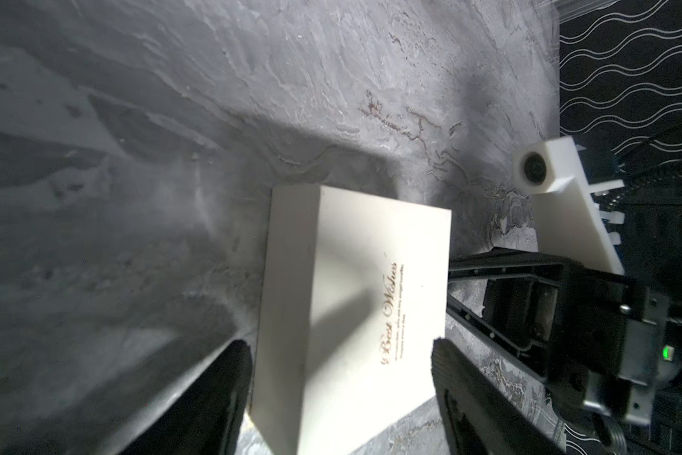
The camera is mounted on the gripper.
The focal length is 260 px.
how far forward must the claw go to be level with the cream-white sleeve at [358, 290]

Approximately 0.6 in.

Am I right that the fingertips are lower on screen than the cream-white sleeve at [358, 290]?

Yes.

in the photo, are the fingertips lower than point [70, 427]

No.

